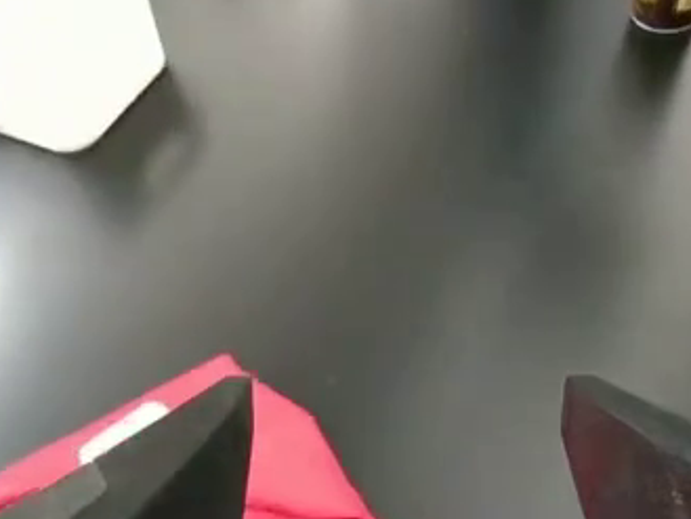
The distance between the camera and pixel (221,152) comes out to 0.489 m.
The distance between the camera and pixel (332,312) comes out to 0.394 m.
The distance between the camera and pixel (589,471) comes out to 0.095 m.
The distance between the camera and pixel (26,66) comes out to 0.447 m.
